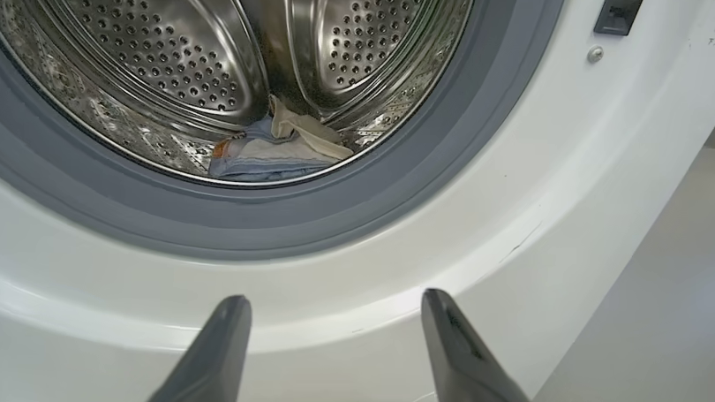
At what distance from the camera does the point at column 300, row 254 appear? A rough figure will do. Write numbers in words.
Thirty centimetres.
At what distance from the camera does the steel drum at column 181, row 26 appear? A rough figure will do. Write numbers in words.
Fifty-two centimetres.
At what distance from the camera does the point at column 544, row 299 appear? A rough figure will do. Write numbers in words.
Thirty-five centimetres.
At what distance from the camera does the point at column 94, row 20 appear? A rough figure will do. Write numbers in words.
Fifty centimetres.
